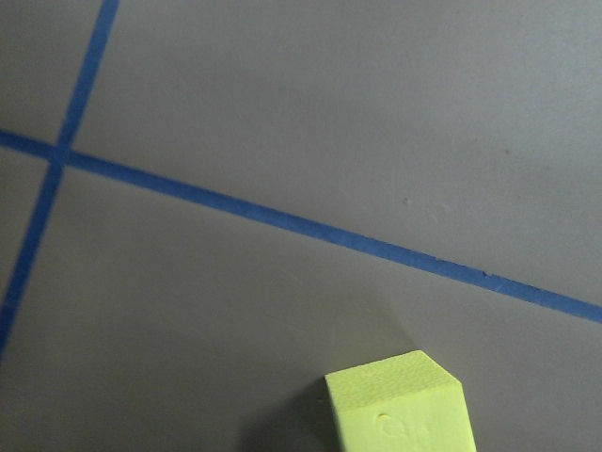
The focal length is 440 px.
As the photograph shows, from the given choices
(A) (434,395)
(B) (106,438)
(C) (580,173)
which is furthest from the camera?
(C) (580,173)

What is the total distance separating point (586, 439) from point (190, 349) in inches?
9.79

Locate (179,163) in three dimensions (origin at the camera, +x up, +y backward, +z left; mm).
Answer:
(39, -260, 73)

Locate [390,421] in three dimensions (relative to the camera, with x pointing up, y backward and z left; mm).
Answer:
(-89, -203, -41)

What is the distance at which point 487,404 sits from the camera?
0.871 ft

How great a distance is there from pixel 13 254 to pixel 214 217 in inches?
4.63

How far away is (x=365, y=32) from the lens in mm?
269

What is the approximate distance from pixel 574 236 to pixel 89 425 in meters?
0.31

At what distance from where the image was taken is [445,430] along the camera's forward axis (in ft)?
0.66

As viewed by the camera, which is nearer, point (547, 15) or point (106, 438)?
point (106, 438)

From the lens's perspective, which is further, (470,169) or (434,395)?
(470,169)

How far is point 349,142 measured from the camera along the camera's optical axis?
10.48 inches

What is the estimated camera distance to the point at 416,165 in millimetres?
268

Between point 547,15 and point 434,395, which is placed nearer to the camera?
point 434,395

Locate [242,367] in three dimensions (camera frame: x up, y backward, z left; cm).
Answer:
(-8.2, -25.8, 3.5)

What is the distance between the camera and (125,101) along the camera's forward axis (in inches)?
10.21

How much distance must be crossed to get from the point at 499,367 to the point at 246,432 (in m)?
0.16

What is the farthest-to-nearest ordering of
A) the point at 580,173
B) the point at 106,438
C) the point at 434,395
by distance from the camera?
the point at 580,173, the point at 106,438, the point at 434,395

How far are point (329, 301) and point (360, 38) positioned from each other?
0.532 feet

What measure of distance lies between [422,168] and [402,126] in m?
0.03

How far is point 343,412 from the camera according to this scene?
0.663 feet

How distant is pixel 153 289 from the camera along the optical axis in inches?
10.10

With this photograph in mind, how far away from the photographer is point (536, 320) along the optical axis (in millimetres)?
269
